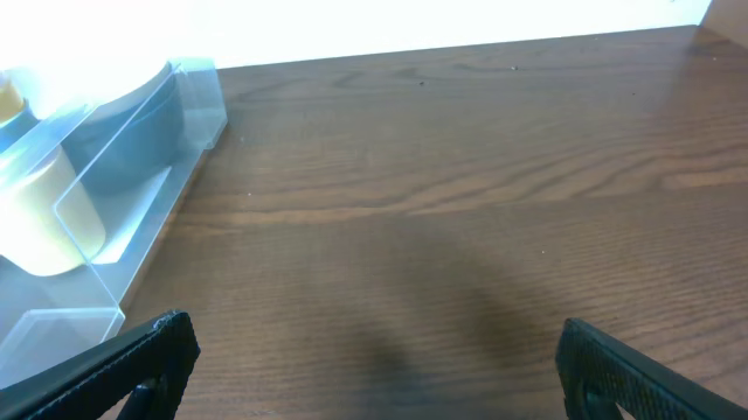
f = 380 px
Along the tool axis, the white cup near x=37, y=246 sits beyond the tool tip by 15.2 cm.
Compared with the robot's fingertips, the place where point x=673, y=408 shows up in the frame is lower.
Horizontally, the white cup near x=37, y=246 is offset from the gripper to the left.
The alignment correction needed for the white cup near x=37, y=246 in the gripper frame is 23.1 cm to the left and 6.1 cm down.
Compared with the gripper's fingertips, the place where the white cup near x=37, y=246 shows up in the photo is higher.
